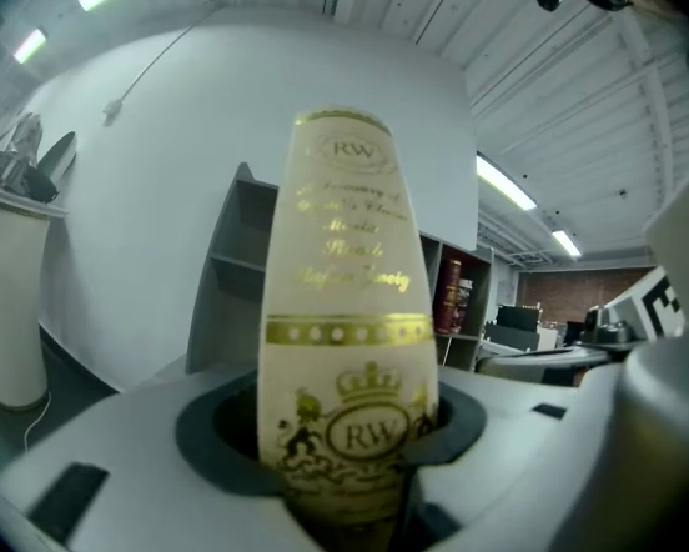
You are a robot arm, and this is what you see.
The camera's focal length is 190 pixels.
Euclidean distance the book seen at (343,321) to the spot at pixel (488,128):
252.4 cm
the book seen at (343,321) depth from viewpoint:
5.4 cm
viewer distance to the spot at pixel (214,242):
40.3 cm
